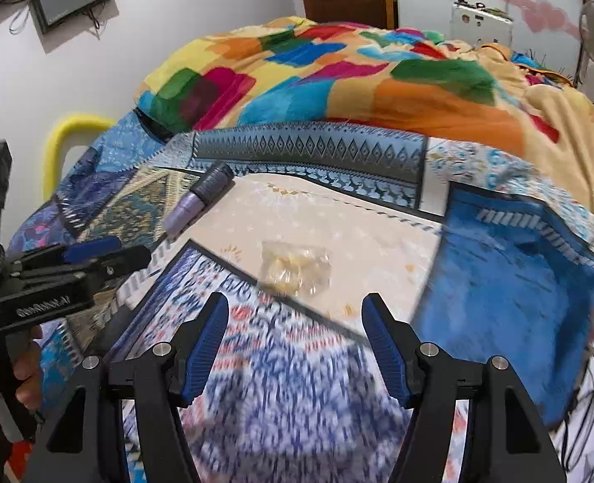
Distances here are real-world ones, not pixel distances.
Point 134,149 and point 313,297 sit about 22 in from each other.
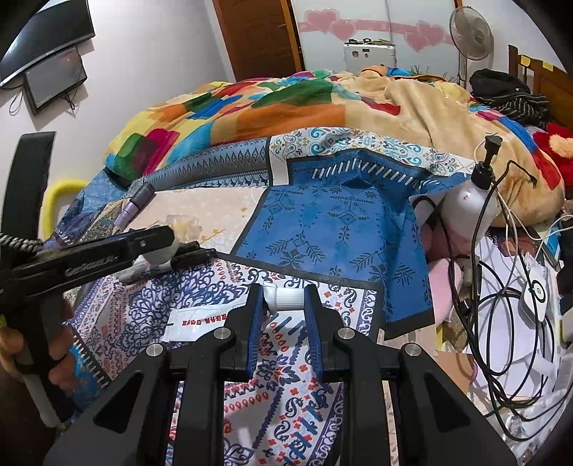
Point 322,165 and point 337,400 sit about 10 in from each other.
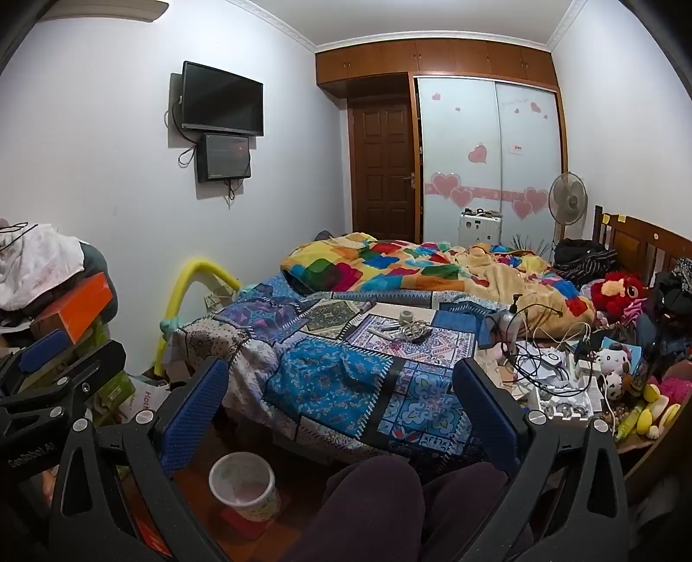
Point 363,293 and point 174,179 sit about 45 in from each other.
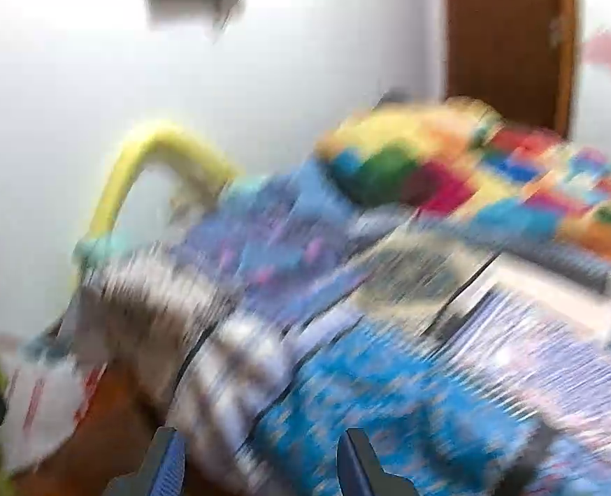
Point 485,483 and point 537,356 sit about 7 in from each other.
